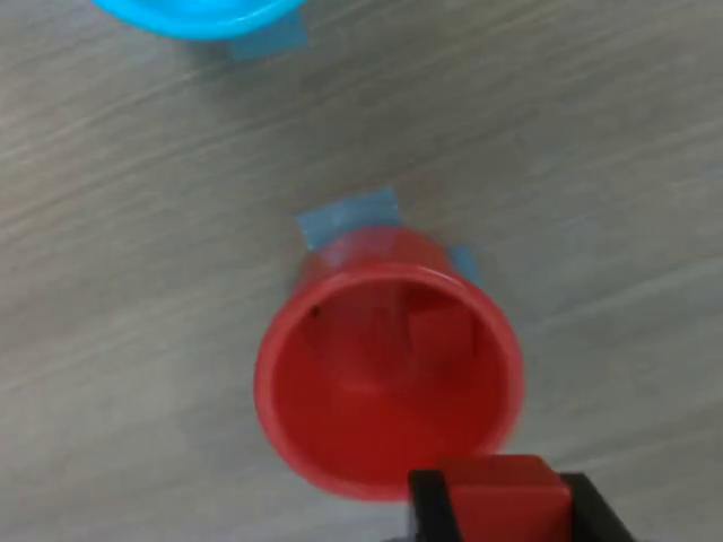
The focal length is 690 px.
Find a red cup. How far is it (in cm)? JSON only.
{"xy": [390, 361], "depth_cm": 31.1}
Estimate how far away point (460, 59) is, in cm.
27.8
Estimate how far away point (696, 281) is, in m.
0.31
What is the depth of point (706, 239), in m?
0.30
